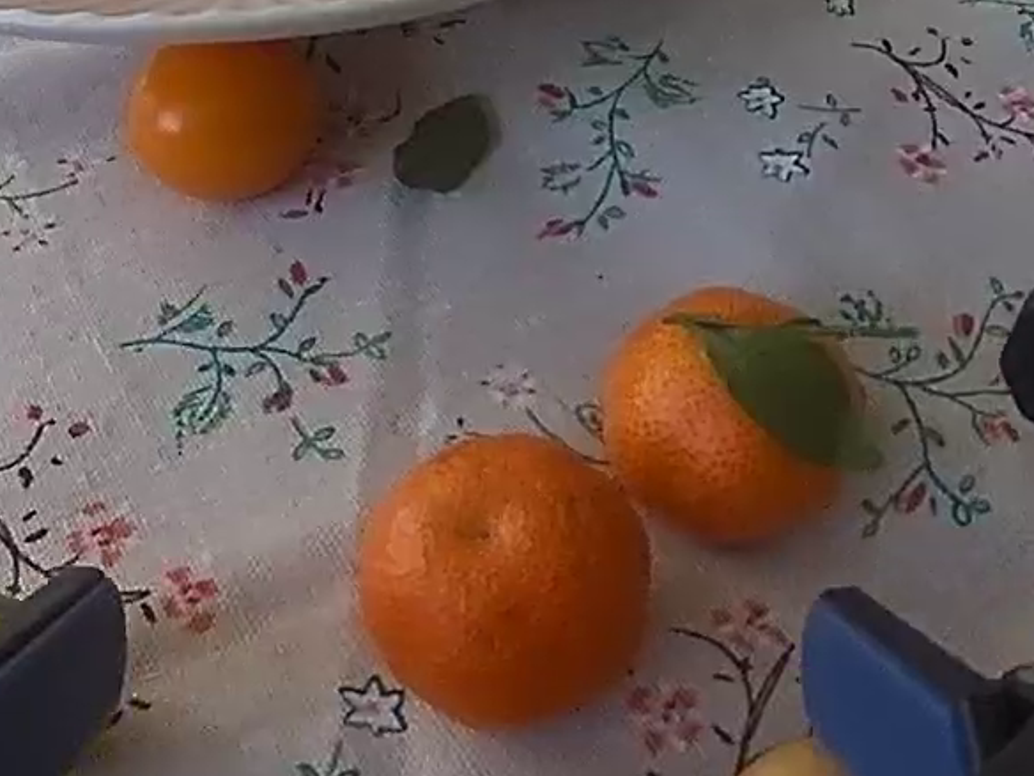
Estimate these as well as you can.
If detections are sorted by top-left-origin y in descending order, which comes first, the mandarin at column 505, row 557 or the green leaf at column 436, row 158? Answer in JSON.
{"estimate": "the mandarin"}
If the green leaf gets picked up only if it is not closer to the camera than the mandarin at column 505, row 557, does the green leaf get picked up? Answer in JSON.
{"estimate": "yes"}
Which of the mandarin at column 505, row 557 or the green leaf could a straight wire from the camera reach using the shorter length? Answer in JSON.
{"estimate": "the mandarin"}
